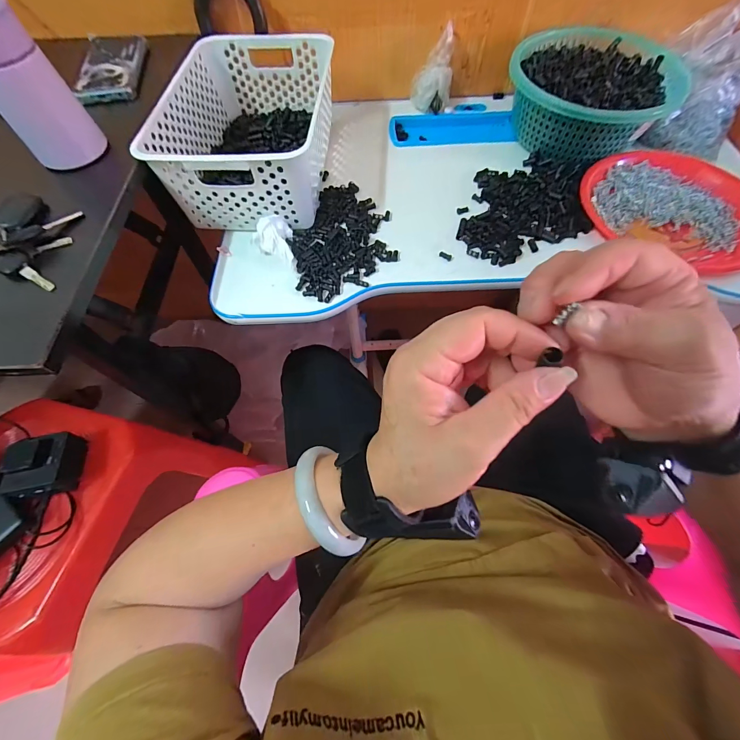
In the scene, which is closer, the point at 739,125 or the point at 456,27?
the point at 456,27

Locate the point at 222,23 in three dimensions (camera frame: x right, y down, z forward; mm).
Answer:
(-234, -550, 530)

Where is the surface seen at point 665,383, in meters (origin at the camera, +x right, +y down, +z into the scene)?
(0.135, 0.006, 0.153)

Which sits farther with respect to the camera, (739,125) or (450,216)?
(739,125)

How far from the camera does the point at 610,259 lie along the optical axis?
14.3 cm

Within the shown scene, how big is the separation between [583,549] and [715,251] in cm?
41.5

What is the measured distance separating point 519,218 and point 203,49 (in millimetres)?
540

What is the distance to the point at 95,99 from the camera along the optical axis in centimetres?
44.8

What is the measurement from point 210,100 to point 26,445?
596 mm

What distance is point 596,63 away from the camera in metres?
0.469

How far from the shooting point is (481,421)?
0.149 metres

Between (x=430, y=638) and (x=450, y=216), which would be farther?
(x=450, y=216)

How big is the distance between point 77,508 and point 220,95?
684mm

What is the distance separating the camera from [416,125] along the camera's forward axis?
600mm

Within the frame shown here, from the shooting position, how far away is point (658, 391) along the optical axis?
0.157 m

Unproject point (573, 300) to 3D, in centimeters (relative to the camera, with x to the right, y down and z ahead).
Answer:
(8.9, -3.0, 14.6)

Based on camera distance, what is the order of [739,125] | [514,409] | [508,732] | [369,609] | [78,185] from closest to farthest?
[514,409] → [508,732] → [369,609] → [78,185] → [739,125]

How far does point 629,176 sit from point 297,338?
0.709 metres

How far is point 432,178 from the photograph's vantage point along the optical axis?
51.6 cm

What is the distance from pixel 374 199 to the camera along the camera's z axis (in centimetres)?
49.9

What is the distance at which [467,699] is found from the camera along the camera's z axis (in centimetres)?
20.6

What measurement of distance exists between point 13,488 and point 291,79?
0.745 metres

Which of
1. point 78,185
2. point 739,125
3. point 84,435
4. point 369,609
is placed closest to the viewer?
point 369,609
